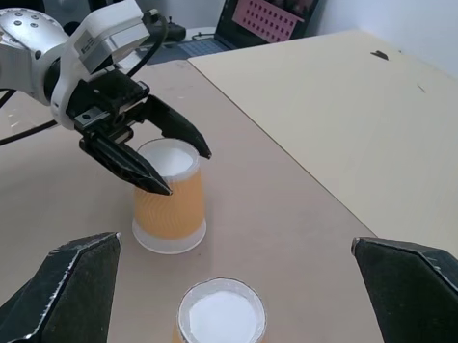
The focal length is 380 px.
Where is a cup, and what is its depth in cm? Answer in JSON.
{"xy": [170, 226], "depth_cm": 33.2}
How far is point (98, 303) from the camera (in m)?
0.082
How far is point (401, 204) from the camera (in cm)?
43.0
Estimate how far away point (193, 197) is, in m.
0.326
